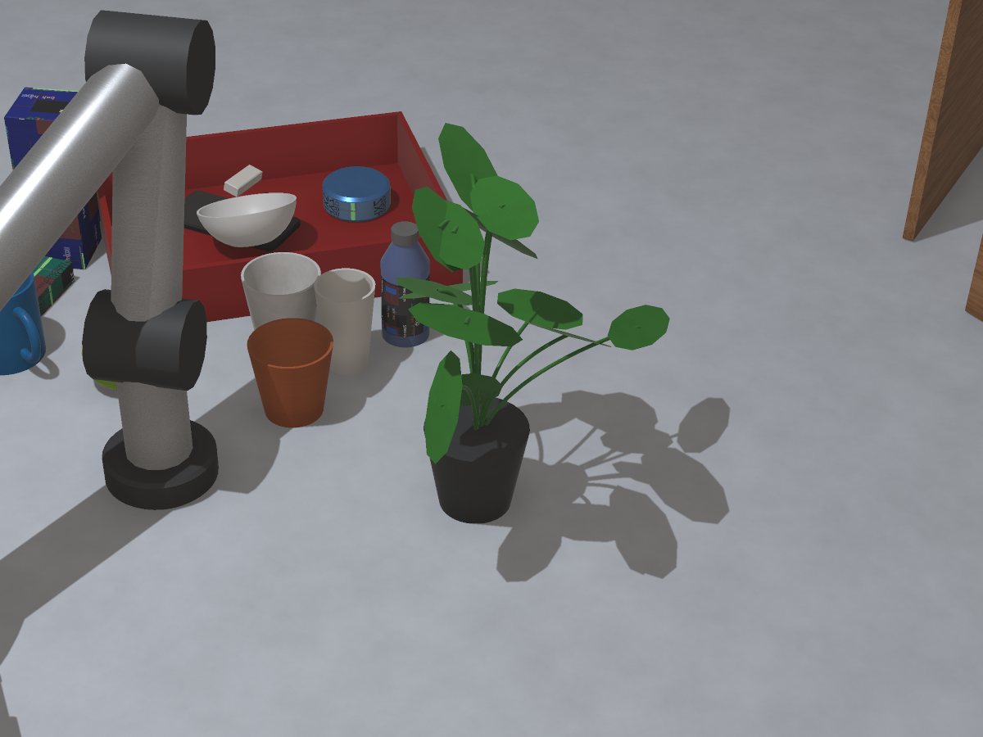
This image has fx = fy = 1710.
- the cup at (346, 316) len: 0.4 feet
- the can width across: 0.3 feet
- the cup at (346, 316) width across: 0.2 feet
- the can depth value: 7.0 feet
